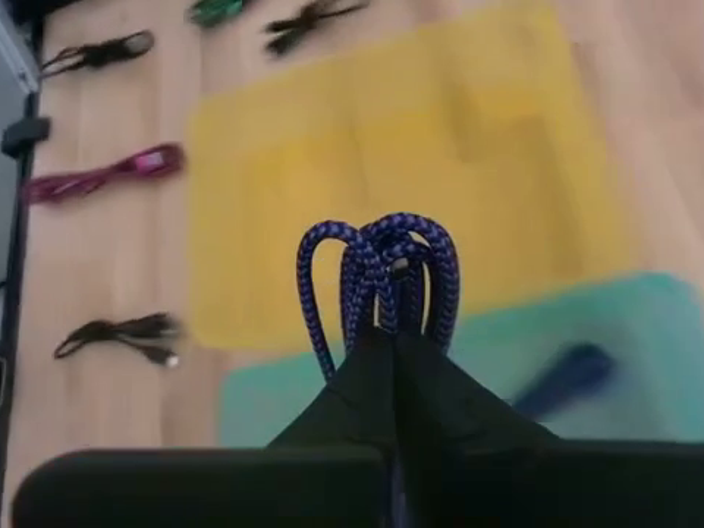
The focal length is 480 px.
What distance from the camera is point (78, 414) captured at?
0.371 m

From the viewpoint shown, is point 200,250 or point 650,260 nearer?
point 650,260

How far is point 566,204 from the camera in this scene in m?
0.316

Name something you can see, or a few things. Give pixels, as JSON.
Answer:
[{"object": "coiled blue cable", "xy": [377, 279]}]

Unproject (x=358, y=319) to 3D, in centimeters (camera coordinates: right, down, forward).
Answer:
(0.2, 1.4, 12.2)

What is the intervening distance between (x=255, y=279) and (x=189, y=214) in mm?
92

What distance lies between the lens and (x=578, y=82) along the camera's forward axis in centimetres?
34.0

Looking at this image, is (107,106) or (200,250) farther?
(107,106)

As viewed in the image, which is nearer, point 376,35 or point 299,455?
point 299,455

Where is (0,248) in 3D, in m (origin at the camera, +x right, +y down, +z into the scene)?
(-0.338, -0.015, 0.448)

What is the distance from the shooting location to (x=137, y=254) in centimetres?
40.2

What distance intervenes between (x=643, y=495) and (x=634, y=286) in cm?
29.5

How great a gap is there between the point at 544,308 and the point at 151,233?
1.033 ft

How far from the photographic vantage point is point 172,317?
1.224 ft

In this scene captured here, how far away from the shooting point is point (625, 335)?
0.930ft

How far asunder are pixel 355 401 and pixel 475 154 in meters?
0.306

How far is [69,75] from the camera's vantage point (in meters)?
0.498

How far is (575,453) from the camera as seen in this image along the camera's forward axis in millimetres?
37
